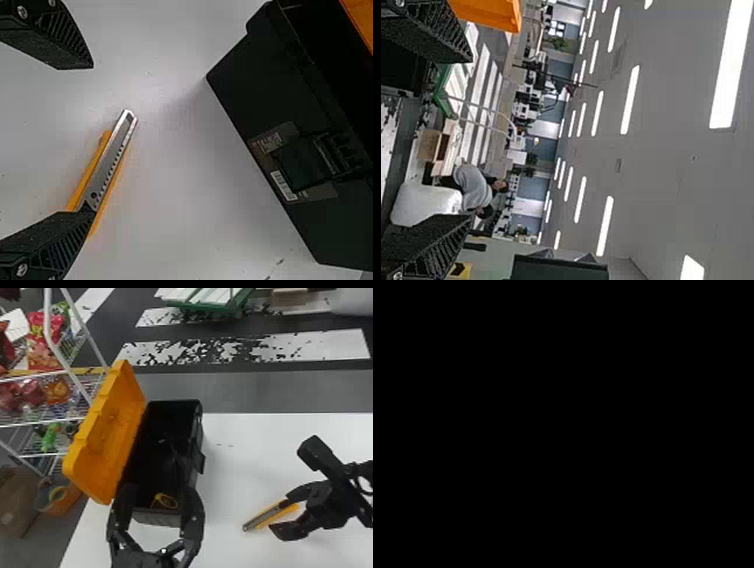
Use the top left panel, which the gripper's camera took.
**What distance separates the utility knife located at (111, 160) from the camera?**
253 millimeters.

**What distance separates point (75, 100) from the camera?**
266 millimeters.

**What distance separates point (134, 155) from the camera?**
282 millimeters.

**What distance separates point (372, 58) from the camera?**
350 millimeters.

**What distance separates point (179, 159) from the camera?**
311 millimeters.

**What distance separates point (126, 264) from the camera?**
242 millimeters.

